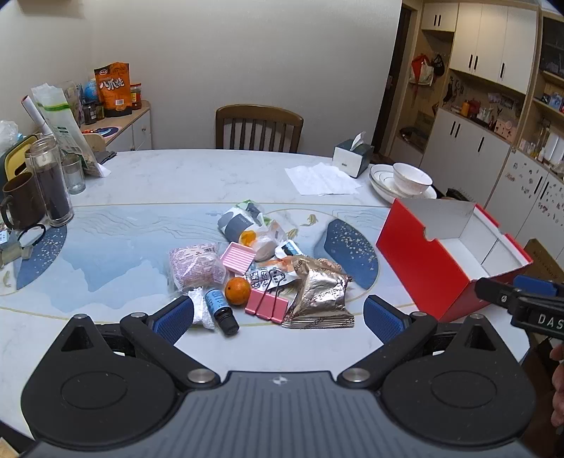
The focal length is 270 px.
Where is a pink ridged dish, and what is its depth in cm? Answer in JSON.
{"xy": [238, 258], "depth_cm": 39.2}
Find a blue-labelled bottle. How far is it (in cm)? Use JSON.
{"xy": [221, 310], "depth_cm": 31.0}
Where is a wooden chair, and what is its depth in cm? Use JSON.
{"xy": [259, 113], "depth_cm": 126.4}
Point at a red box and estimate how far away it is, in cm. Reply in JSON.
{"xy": [448, 259], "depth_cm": 31.9}
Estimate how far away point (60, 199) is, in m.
0.393
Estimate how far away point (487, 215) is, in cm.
46.8
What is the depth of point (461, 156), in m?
1.963
